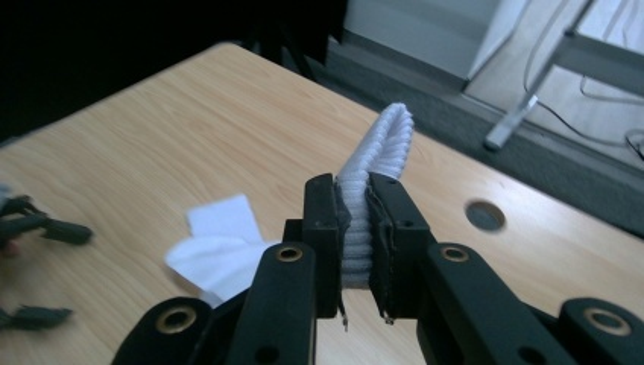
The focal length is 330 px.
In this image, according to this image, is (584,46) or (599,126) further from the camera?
(599,126)

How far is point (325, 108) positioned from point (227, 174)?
19.4 centimetres

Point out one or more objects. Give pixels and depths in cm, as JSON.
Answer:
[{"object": "white cloth", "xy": [365, 161], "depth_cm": 12.2}]

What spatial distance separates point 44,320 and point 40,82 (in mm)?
668

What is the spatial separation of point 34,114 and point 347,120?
0.734 meters

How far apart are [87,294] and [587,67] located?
62.46 inches

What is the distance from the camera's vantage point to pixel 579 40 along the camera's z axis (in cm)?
116.1

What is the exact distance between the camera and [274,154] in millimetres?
456

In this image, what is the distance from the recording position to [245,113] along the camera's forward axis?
0.509 metres

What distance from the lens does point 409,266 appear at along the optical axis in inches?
3.03

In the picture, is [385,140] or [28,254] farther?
[28,254]

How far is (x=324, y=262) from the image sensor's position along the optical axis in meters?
0.079

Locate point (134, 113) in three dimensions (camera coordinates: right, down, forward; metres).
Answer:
(-0.282, -0.106, 0.497)

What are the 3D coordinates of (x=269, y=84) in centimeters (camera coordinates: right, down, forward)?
(-8.7, -16.8, 55.9)

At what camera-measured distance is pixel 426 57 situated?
1.679 m

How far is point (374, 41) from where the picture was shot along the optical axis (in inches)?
70.32

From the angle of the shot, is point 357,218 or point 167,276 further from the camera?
point 167,276

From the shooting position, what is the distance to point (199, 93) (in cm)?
53.4
